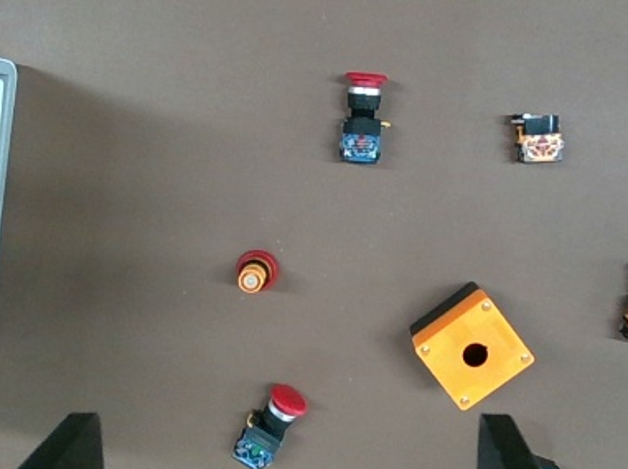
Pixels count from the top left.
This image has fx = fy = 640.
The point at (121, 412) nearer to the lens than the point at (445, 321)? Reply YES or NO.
NO
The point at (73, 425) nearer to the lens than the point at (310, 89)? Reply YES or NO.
YES
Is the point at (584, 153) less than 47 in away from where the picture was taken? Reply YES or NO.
YES
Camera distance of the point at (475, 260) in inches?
Looking through the camera, the point at (475, 260) is about 23 in away.
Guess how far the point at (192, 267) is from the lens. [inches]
The point at (192, 267) is at a depth of 24 in.
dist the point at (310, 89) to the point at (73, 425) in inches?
The direct distance between the point at (310, 89) and the point at (73, 425) works out to 18 in.
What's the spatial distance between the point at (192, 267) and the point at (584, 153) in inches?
The vector from the point at (192, 267) to the point at (584, 153) has a length of 15 in.
